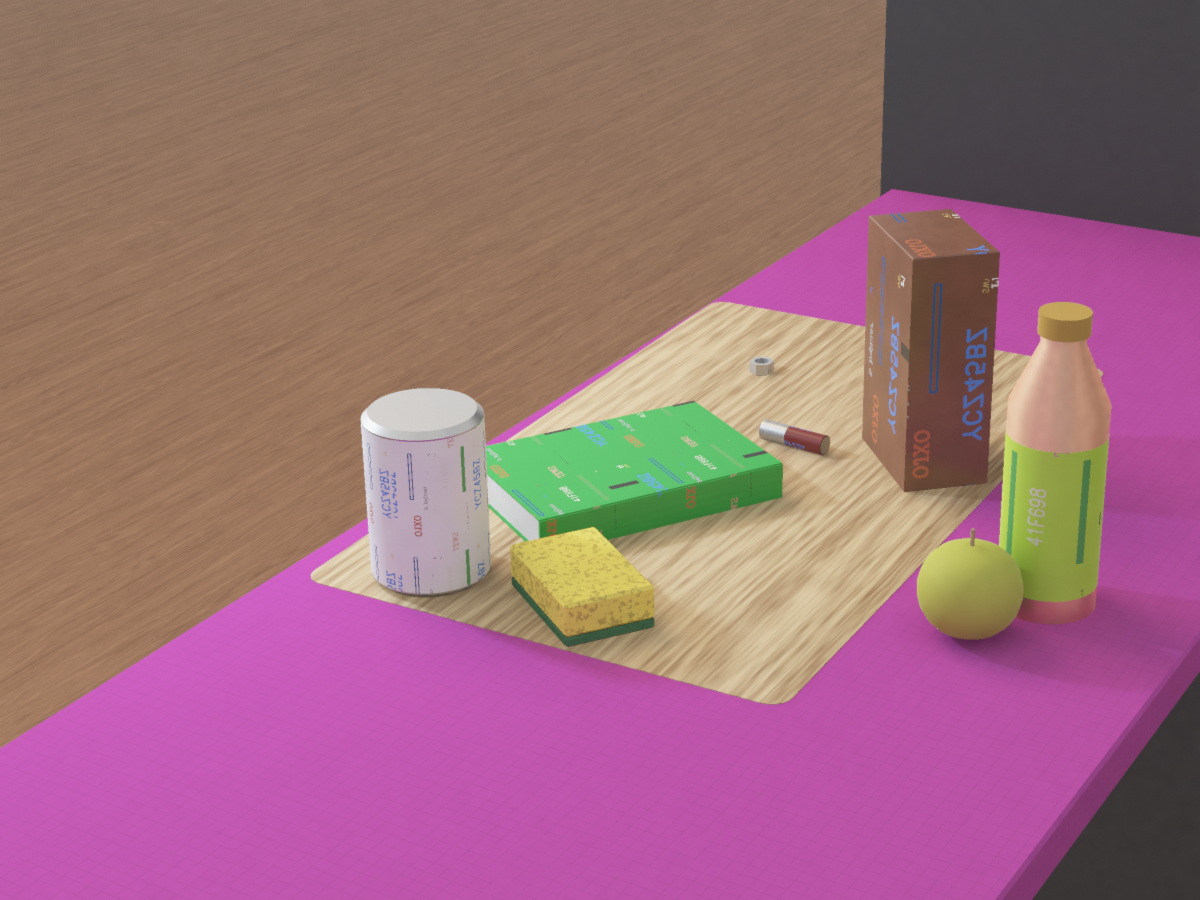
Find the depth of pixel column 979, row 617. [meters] roughly 1.25m
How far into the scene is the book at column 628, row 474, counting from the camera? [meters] roughly 1.44m
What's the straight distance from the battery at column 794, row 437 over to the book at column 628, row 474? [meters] roughly 0.14m
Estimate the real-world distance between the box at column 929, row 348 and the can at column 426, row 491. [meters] roughly 0.35m
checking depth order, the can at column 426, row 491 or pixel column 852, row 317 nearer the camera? the can at column 426, row 491
